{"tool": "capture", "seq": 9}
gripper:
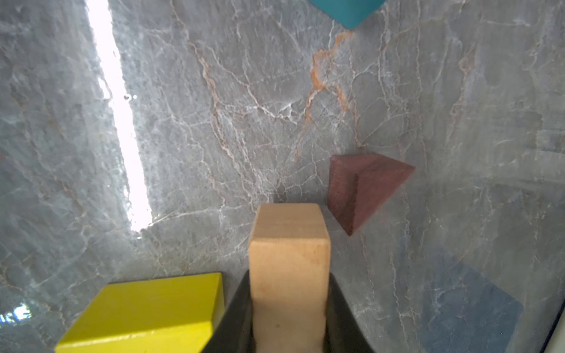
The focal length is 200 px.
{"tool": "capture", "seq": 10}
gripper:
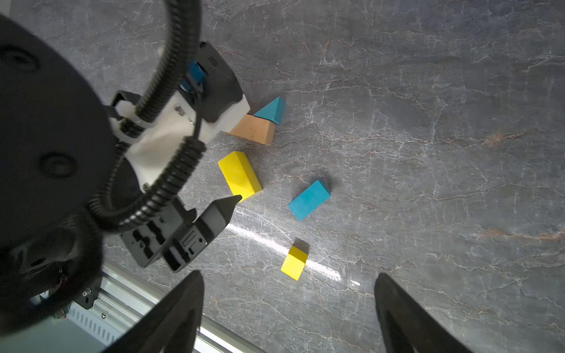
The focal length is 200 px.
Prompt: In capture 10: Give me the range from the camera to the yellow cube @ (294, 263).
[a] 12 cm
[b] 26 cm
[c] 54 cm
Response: [b] 26 cm

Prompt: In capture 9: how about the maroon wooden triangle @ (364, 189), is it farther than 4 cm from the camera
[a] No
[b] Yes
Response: [b] Yes

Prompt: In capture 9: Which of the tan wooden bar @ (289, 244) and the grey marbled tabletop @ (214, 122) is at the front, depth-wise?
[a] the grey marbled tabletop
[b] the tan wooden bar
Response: [b] the tan wooden bar

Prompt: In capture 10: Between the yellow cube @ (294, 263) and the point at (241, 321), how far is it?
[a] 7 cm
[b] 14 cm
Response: [b] 14 cm

